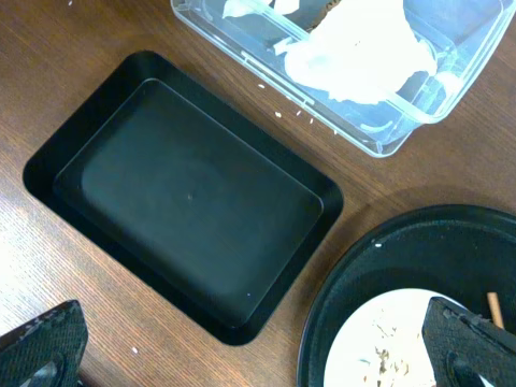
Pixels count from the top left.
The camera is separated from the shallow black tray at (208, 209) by 14.7 in.
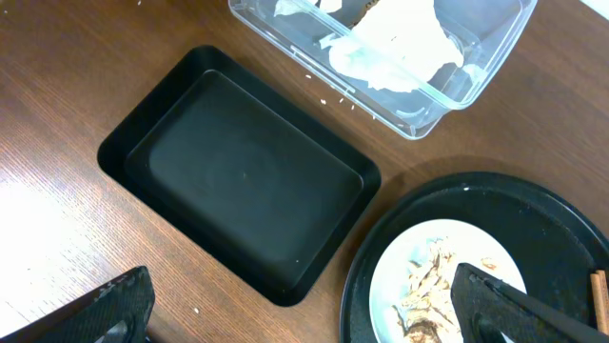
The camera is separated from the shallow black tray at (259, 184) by 14.7 in.
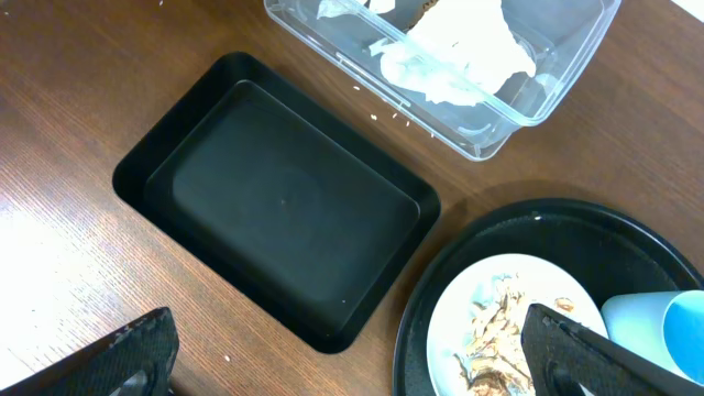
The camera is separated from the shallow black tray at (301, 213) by 14.7 in.
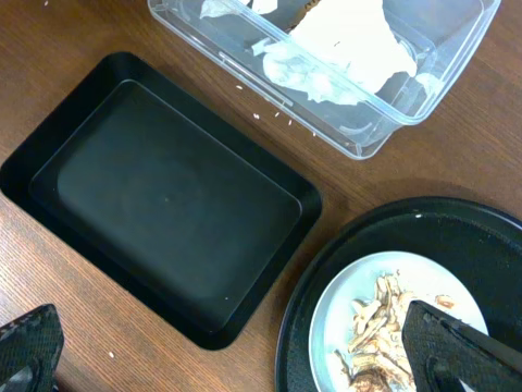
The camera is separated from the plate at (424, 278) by 14.7 in.
